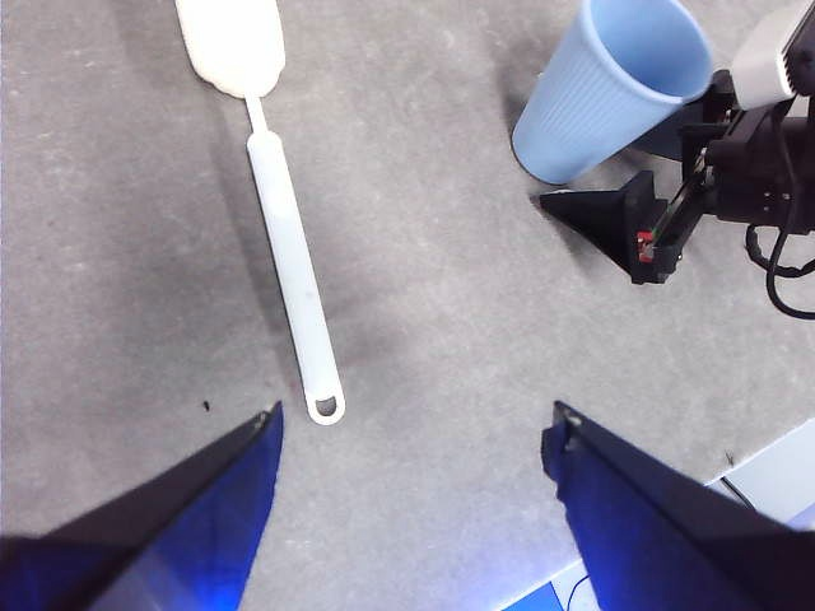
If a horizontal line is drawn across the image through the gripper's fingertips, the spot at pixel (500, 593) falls below it.
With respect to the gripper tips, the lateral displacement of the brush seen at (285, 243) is 0.07 m to the left.
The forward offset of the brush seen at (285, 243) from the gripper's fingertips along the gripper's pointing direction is 0.20 m.
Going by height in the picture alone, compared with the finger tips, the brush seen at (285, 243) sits higher.
